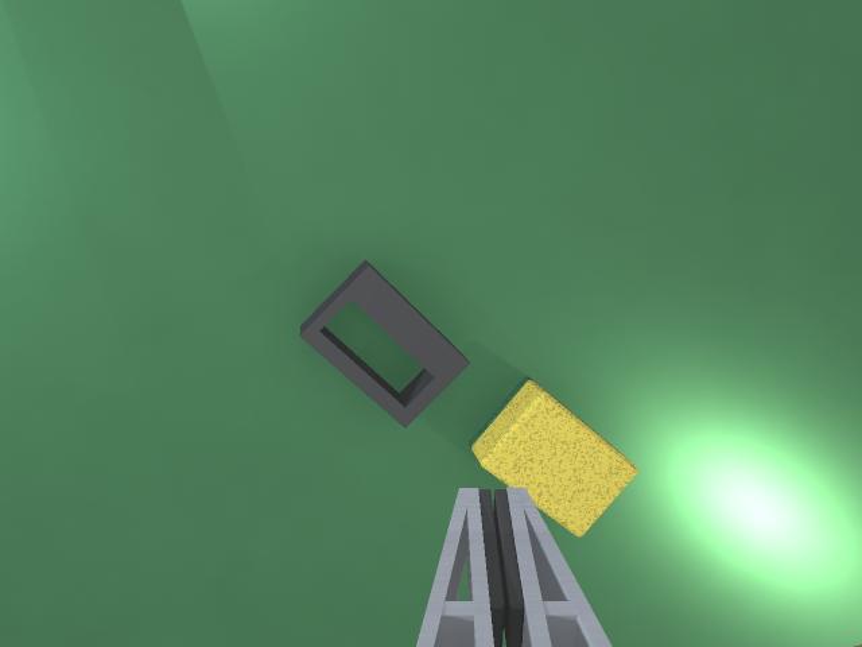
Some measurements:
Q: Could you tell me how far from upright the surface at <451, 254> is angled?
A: about 90 degrees
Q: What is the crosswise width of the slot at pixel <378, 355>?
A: about 2.4 centimetres
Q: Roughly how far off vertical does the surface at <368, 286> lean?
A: about 90 degrees
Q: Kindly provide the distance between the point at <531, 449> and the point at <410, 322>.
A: about 10.7 centimetres
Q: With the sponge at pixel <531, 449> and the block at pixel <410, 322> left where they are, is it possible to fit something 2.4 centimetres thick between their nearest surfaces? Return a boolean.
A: true
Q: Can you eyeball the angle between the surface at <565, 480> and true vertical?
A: about 90 degrees
